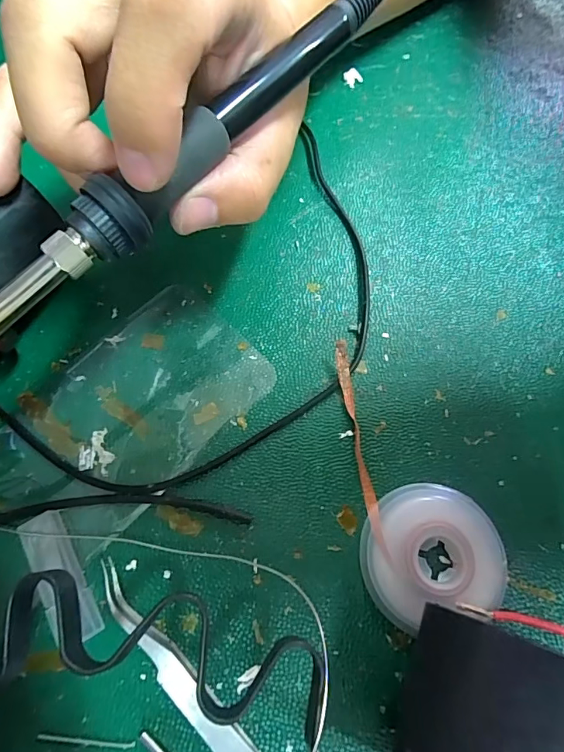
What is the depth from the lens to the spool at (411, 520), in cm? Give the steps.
Opposite edges: (337, 344), (420, 624)
Actual span across the view ≈ 11.5 cm
Span in the image = √((420 - 337)² + (624 - 344)²) = 292 px
Focal length ≈ 450 px
Depth = focal length · actual span / span in the image = 450 · 11.5 / 292 = 17.7 cm
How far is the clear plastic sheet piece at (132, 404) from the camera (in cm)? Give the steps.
Opposite edges: (68, 527), (275, 369)
Actual span across the view ≈ 11.0 cm
Span in the image = √((275 - 68)² + (527 - 369)²) = 260 px
Depth = focal length · actual span / span in the image = 450 · 11.0 / 260 = 19.0 cm
